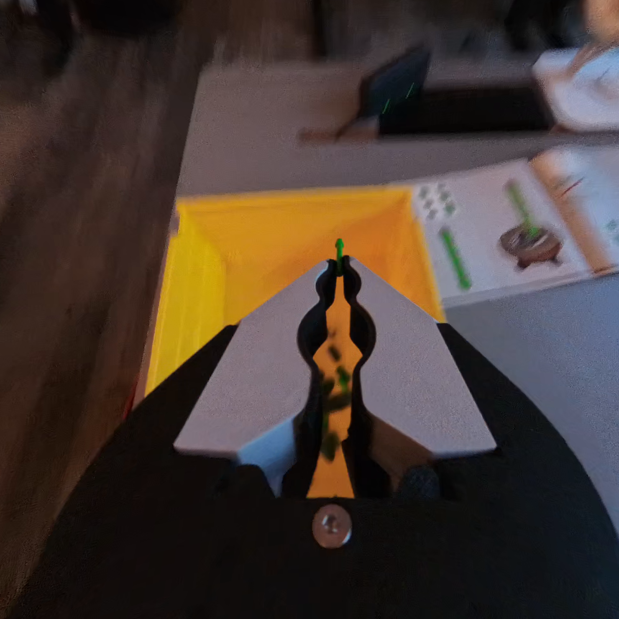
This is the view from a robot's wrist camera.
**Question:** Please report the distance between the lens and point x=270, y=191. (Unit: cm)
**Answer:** Approximately 43.2 centimeters.

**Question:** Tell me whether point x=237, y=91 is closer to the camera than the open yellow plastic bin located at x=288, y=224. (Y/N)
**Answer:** N

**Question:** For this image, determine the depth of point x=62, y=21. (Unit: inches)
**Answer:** It's 67.1 inches away.

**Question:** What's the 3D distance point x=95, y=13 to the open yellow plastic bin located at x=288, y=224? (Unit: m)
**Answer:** About 2.273 meters, straight-line.

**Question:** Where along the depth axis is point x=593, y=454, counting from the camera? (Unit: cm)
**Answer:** Close to 29.0 centimeters.

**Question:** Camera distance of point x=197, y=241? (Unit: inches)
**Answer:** 13.0 inches, roughly.

